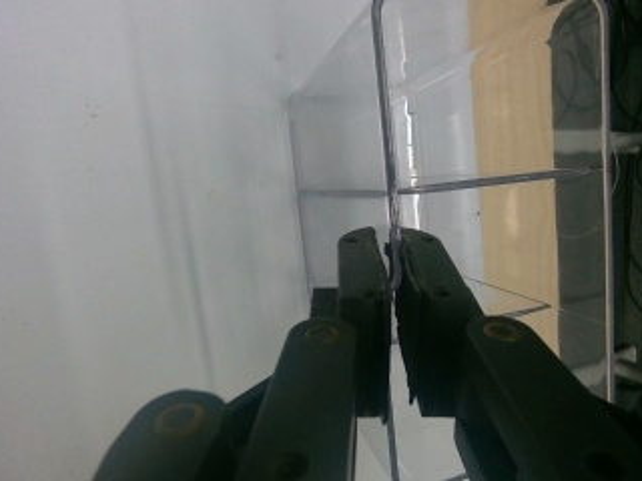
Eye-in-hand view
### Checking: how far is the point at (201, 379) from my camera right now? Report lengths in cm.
18.1 centimeters

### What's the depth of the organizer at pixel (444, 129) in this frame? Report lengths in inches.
8.8 inches

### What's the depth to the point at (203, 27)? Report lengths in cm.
17.0 centimeters

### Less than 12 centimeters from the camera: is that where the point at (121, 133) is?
no

